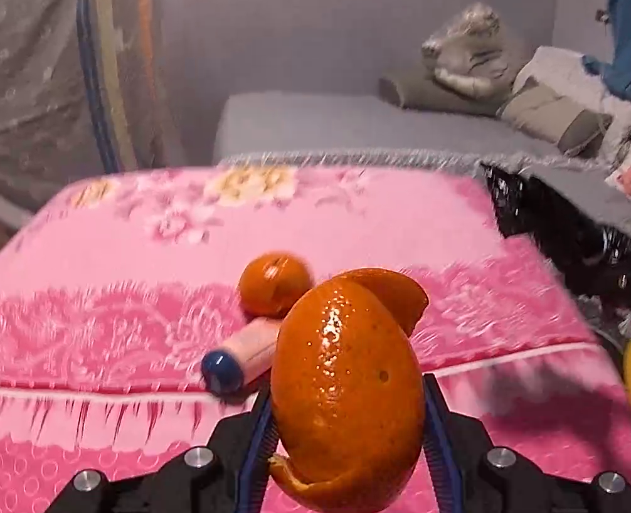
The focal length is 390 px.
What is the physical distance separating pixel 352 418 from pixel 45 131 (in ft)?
5.12

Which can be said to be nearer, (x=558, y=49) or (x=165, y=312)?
(x=165, y=312)

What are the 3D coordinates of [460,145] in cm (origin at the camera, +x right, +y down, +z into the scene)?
(49.3, -39.1, 123.0)

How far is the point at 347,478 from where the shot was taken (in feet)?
0.28

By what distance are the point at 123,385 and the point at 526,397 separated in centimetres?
30.0

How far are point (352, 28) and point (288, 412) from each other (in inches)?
79.37

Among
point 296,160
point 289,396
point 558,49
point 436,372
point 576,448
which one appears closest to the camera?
point 289,396

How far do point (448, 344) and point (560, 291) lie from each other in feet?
0.54

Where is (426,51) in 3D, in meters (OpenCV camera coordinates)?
(0.509, -1.003, 1.617)

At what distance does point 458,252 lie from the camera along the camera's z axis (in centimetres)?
39.0

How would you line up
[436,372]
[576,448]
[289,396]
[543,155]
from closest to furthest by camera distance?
1. [289,396]
2. [576,448]
3. [436,372]
4. [543,155]

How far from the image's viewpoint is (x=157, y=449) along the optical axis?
212 millimetres

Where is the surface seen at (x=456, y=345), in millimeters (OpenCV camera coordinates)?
(111, 70, 284)

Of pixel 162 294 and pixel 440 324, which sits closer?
pixel 440 324

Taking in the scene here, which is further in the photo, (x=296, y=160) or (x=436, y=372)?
(x=296, y=160)

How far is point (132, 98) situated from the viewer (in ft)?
3.94

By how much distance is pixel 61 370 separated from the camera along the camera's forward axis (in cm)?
26.0

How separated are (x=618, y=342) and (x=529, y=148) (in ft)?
2.84

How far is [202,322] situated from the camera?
1.033ft

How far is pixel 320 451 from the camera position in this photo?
0.09 m

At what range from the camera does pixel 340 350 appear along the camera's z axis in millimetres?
99

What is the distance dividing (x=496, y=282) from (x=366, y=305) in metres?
0.28

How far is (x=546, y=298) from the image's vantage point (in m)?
0.33
